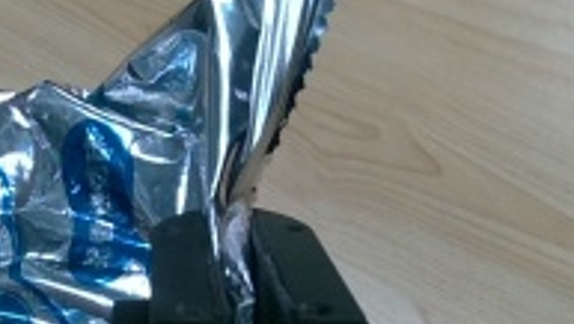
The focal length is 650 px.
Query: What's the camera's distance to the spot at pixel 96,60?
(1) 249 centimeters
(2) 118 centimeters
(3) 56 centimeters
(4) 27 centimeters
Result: (4) 27 centimeters
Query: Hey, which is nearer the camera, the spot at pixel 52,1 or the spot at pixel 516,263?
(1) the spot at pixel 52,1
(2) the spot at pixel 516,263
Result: (2) the spot at pixel 516,263
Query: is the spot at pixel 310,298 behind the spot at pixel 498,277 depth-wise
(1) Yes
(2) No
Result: (2) No
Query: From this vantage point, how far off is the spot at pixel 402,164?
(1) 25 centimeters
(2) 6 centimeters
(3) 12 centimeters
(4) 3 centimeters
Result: (1) 25 centimeters
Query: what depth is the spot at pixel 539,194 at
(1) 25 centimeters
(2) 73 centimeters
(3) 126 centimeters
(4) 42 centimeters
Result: (1) 25 centimeters
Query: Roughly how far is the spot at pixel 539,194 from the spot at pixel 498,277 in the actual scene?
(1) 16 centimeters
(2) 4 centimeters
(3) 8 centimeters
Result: (2) 4 centimeters
